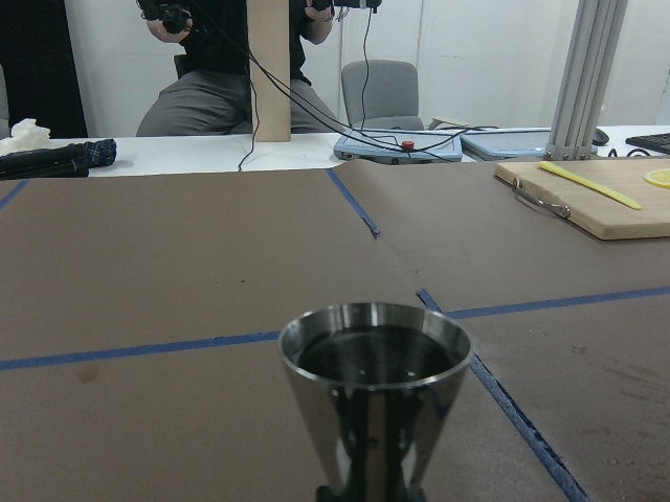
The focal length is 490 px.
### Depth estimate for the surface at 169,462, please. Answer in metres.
about 0.248 metres

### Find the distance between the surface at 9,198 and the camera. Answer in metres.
about 0.578 metres

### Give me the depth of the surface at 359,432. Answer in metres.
about 0.108 metres

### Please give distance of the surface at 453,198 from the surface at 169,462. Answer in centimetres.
about 47.3 centimetres

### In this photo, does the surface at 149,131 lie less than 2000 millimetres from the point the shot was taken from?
yes

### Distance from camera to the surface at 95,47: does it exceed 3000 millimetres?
no

